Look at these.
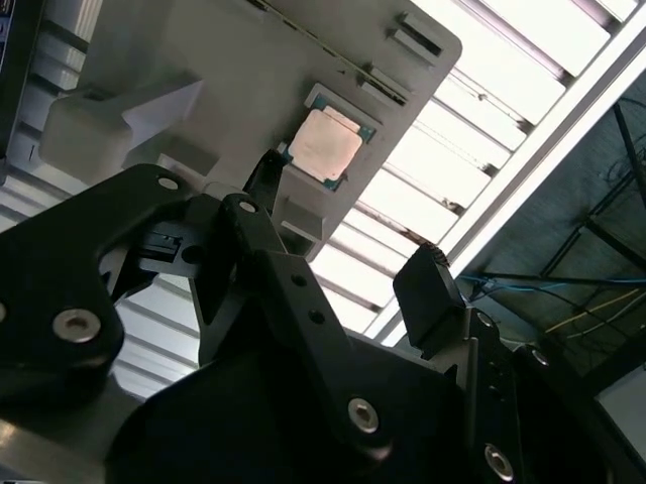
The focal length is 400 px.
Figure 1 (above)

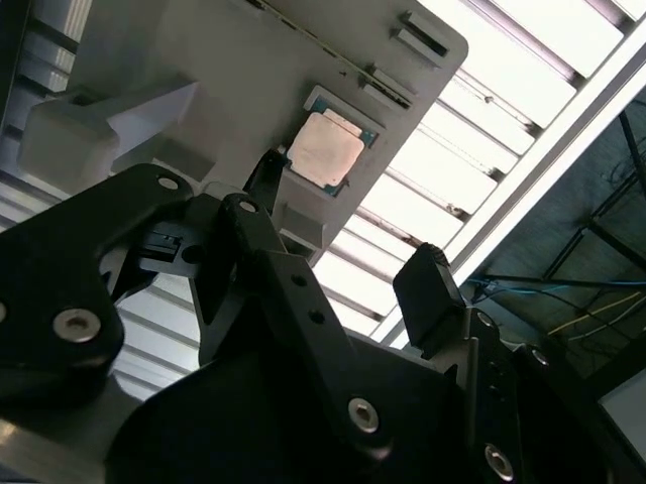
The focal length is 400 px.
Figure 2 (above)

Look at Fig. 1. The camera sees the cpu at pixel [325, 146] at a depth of 0.284 metres.
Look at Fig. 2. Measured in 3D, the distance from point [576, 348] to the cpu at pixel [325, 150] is 1.541 metres.
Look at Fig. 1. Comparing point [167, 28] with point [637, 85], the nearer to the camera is point [167, 28].
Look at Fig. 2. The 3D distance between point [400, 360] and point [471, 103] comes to 0.240 metres.
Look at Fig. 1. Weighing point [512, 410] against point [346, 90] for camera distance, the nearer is point [512, 410].
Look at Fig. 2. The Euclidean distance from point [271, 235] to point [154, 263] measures 0.030 metres.
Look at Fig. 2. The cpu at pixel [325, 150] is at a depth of 0.272 metres.
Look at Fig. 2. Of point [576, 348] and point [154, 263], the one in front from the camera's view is point [154, 263].
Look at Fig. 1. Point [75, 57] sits 0.278 metres from the camera.
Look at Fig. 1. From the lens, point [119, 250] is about 0.083 metres away.
